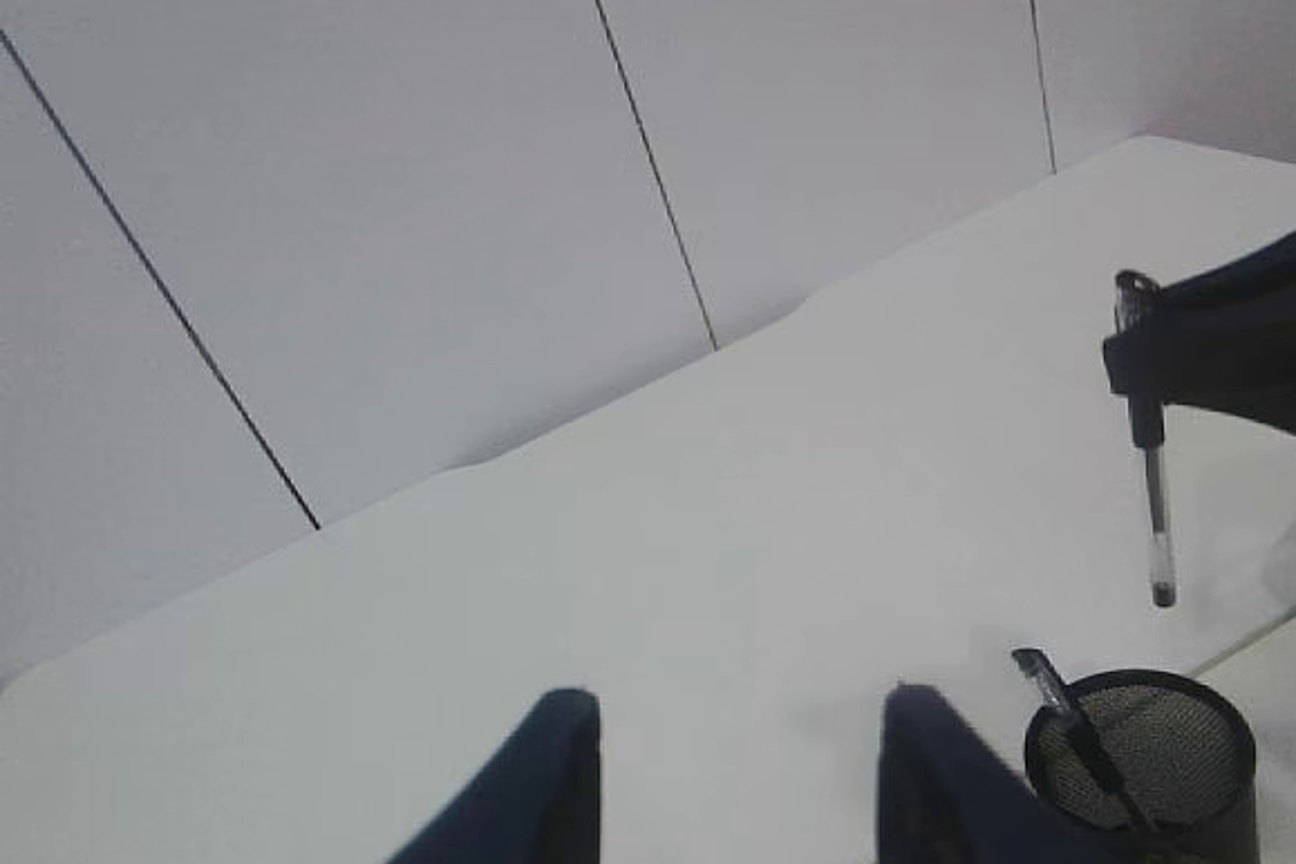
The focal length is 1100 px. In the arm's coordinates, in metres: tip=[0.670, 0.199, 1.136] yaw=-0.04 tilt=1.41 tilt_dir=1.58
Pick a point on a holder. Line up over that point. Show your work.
Holder: pixel (1144, 789)
Where the gripper would land: below the image
Error right in the image: about 0.093 m
Error up in the image: about 0.236 m
Image right, in the arm's axes = (cos(yaw), sin(yaw)) = (cos(-0.04), sin(-0.04)) = (0.999, -0.040)
Image up, in the arm's axes = (-sin(yaw), cos(yaw)) = (0.040, 0.999)
Move = error right * image right + error up * image up = 0.093 * (0.999, -0.040) + 0.236 * (0.040, 0.999) = (0.102, 0.232) m
Target = tip + move = (0.670, 0.199) + (0.102, 0.232) = (0.772, 0.431) m
Length of the move = sqrt(0.102^2 + 0.232^2) = 0.253 m
Lined up before the move (within 0.02 m)? 0.253 >= 0.02, so no
